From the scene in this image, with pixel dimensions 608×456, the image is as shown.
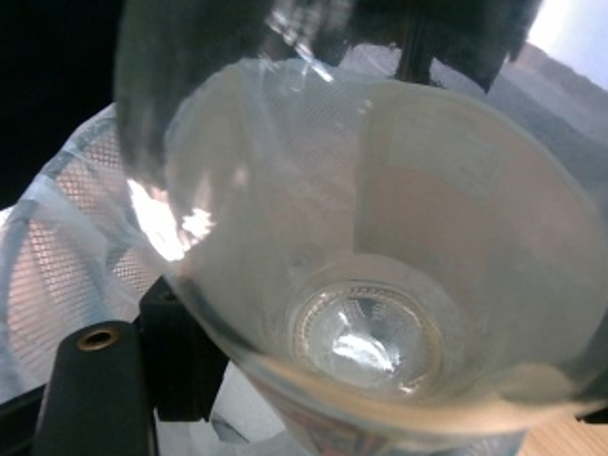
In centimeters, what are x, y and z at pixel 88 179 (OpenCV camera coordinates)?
(-11.8, -2.7, 23.7)

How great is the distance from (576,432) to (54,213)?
0.45 meters

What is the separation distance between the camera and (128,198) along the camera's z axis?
0.849 ft

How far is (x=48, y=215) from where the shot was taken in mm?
217

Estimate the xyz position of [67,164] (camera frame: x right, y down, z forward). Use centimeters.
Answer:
(-12.5, -3.4, 22.9)

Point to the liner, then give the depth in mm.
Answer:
[38,249], 210 mm

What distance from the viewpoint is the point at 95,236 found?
24.2 cm

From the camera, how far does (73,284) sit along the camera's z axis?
0.753 feet

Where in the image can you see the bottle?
(392, 285)

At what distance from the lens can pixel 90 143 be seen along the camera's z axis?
0.24 meters

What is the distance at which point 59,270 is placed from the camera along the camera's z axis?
221mm

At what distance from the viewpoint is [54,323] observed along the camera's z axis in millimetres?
210

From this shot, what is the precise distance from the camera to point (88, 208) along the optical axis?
23.7cm
